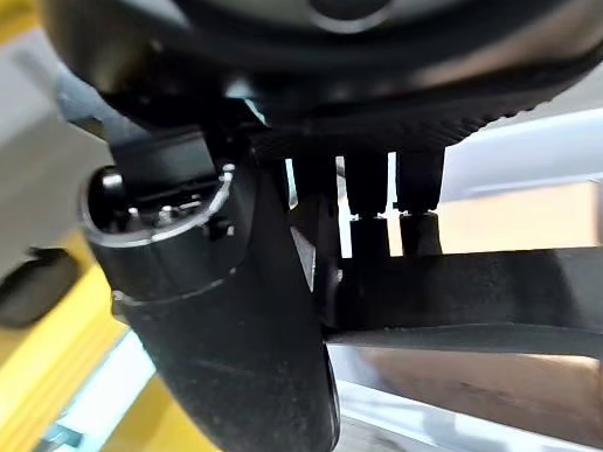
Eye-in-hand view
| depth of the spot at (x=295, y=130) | 2.4 inches |
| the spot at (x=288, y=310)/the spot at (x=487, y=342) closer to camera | The spot at (x=288, y=310) |
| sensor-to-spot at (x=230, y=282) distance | 2.3 inches |
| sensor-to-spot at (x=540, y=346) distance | 3.2 inches |
